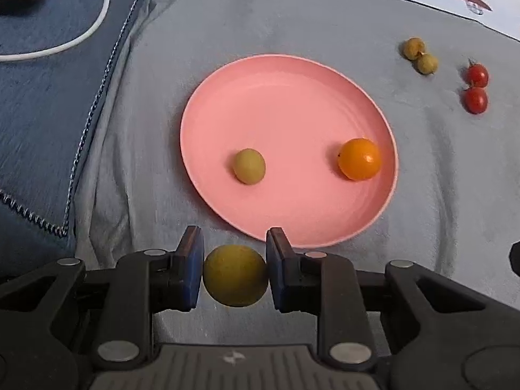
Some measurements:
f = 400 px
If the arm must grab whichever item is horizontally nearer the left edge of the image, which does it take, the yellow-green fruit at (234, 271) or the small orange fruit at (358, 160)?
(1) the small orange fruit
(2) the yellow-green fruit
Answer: (2)
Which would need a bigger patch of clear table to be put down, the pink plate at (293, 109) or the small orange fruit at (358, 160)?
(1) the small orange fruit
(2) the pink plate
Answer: (2)
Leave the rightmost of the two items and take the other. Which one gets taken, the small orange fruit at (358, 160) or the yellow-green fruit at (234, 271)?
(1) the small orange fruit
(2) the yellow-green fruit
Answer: (2)
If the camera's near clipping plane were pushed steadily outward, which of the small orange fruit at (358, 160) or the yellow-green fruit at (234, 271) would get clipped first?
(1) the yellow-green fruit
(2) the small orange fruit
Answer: (1)
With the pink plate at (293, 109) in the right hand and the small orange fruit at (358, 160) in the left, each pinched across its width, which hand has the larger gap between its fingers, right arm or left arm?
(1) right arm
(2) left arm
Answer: (1)
